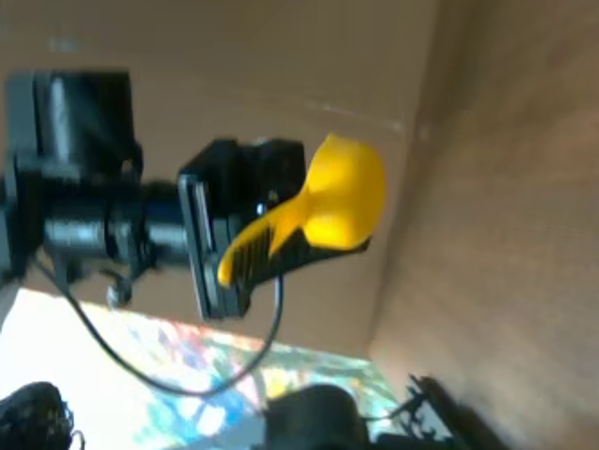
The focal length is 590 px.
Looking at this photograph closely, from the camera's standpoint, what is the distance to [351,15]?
39.09 inches

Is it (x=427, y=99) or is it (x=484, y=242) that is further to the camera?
(x=427, y=99)

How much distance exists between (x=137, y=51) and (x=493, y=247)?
72.0 cm

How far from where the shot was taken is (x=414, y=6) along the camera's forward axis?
0.996 metres

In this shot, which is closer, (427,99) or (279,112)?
(427,99)

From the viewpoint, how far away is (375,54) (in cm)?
99.7

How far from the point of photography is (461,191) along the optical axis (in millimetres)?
642

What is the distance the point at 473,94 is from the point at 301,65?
0.408 meters

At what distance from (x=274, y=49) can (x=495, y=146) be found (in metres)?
0.540

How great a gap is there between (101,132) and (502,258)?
13.12 inches

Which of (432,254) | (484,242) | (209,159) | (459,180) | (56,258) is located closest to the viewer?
(209,159)

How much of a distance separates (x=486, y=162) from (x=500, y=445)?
273 mm

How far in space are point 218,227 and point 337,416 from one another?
174mm

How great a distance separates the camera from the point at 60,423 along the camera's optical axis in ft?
0.324

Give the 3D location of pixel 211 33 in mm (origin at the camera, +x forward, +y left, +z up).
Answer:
(988, 146, 323)

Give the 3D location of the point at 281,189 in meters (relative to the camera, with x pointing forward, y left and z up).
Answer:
(0.373, 0.011, 0.023)

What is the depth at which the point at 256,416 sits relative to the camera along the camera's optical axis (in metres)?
0.442

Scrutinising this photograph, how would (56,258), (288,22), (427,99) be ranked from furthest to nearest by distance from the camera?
(288,22), (427,99), (56,258)

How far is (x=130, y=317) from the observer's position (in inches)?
40.83

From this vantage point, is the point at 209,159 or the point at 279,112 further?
the point at 279,112

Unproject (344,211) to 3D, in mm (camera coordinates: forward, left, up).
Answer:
(325, -26, 8)

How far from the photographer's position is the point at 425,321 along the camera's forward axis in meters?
0.676

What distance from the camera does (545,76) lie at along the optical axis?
47.6 centimetres
